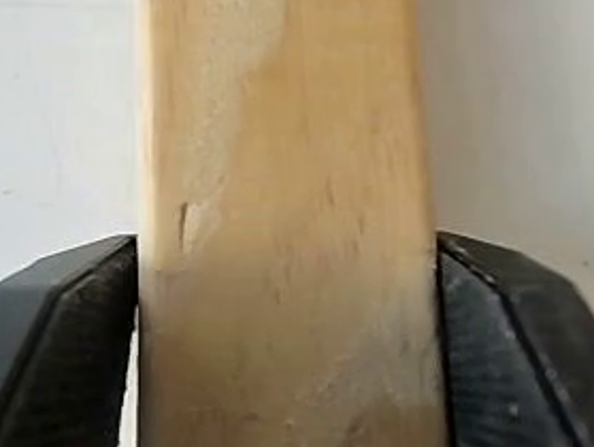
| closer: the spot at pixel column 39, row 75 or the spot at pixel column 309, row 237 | The spot at pixel column 309, row 237. |
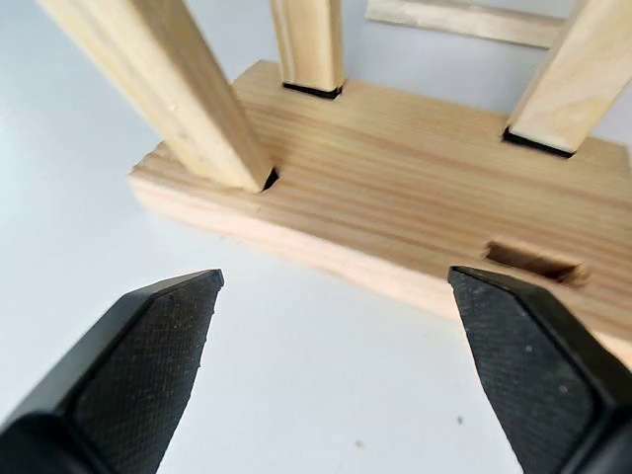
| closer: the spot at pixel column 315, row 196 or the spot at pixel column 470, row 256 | The spot at pixel column 470, row 256. |
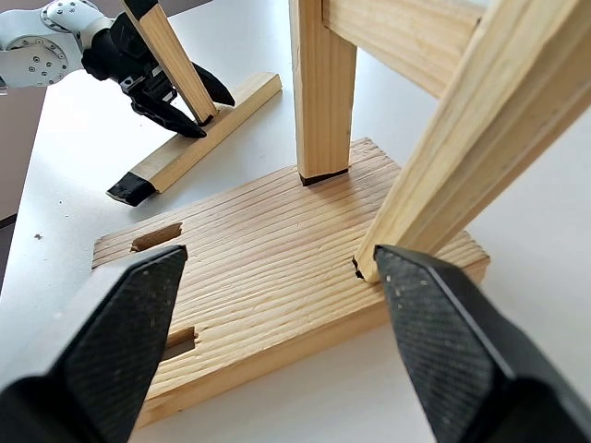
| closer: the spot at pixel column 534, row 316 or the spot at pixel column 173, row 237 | The spot at pixel column 534, row 316. |
